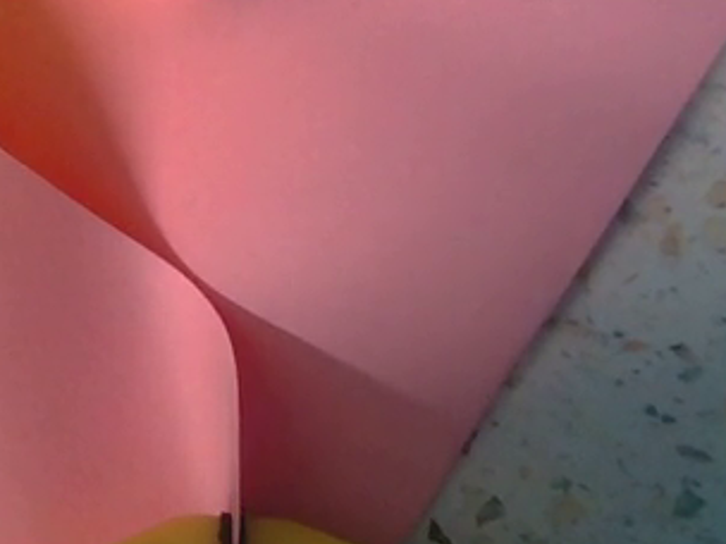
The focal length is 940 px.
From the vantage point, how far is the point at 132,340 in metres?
0.097

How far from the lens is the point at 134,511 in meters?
0.098

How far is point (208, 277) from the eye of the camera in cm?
9.5

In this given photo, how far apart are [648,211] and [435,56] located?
2.4 cm

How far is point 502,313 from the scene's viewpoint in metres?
0.089

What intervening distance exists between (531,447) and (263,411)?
0.026 meters

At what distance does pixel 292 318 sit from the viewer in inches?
3.67

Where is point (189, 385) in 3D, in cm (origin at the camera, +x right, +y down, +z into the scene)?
(-1.8, 1.2, 9.5)

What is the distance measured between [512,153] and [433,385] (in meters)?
0.023

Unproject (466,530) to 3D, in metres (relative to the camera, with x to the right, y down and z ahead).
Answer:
(0.009, 0.024, 0.092)

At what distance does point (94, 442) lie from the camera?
9.8 centimetres

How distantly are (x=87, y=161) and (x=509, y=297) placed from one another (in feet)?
0.151

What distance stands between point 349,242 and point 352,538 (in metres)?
0.029

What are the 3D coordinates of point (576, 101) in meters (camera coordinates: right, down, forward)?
(0.019, -0.015, 0.087)

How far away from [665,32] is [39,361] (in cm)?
7.0

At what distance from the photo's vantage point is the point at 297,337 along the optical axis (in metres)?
0.093

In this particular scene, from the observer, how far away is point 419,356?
0.091 meters

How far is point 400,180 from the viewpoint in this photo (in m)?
0.090
